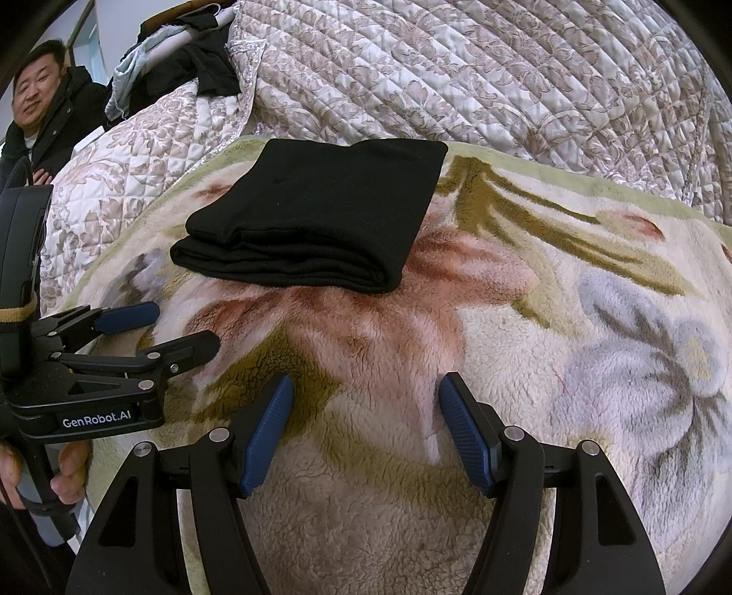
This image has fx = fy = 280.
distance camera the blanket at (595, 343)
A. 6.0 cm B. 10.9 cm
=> B
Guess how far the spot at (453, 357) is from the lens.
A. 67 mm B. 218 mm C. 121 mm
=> C
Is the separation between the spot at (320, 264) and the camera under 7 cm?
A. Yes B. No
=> B
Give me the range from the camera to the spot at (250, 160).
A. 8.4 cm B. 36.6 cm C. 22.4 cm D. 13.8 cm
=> B
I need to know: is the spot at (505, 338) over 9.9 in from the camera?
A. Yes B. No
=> B
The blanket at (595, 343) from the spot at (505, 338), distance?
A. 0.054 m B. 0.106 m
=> A
